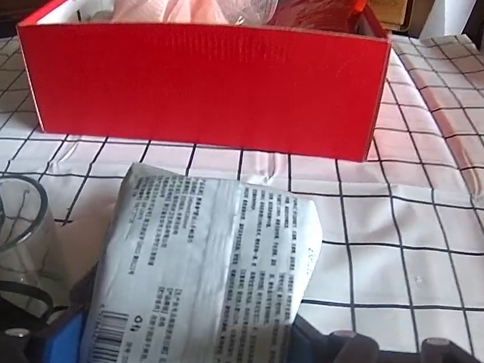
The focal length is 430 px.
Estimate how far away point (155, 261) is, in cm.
13.4
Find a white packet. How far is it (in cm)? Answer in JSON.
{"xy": [207, 266], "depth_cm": 13.1}
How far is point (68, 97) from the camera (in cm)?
33.6
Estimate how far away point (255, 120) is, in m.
0.316
